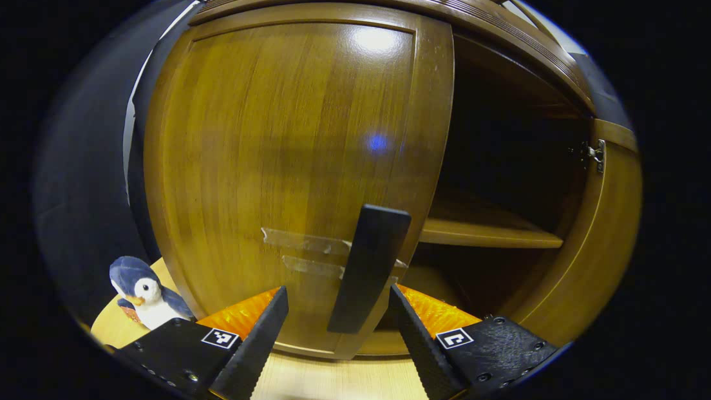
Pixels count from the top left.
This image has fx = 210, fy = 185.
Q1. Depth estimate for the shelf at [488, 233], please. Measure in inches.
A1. 7

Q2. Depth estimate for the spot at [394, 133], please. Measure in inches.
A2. 5

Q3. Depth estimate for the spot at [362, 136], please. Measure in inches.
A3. 5

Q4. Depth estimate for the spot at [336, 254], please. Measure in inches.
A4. 7

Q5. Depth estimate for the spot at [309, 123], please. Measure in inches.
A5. 5

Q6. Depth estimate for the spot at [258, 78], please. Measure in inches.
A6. 5

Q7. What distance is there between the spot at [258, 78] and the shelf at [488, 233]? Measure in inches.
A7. 10

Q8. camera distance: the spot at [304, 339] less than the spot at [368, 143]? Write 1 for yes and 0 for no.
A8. 0

